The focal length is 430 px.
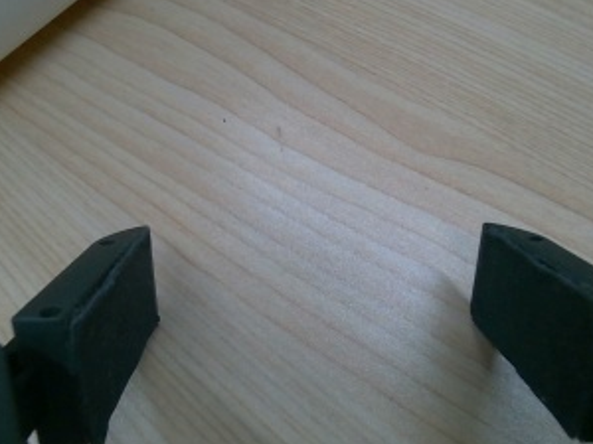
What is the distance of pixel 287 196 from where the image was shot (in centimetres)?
12.4

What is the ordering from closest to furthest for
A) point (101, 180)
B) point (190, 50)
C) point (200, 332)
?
point (200, 332)
point (101, 180)
point (190, 50)

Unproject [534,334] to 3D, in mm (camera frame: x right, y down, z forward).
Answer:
(40, 19, 75)

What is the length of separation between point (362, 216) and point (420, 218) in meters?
0.016

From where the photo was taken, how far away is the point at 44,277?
0.109 metres

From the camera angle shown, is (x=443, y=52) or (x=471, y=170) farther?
(x=443, y=52)

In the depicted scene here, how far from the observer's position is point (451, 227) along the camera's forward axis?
121mm

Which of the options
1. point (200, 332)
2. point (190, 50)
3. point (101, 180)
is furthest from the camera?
point (190, 50)

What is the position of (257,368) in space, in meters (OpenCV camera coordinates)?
(-0.009, 0.034, 0.100)

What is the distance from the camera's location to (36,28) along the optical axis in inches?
5.55

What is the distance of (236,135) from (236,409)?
0.079m

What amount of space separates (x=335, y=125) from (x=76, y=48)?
0.321 ft

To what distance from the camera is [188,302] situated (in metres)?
0.107

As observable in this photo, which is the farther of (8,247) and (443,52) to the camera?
(443,52)

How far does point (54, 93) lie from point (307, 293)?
0.108 meters

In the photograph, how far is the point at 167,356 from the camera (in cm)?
10.1

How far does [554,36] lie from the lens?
16.1 centimetres

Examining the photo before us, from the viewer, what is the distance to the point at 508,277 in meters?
0.080

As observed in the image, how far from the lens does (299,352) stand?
10.3 centimetres

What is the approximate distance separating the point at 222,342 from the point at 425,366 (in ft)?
0.159

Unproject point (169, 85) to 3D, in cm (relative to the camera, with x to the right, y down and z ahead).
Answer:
(-4.3, -4.6, 14.3)

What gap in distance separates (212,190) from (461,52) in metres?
0.103
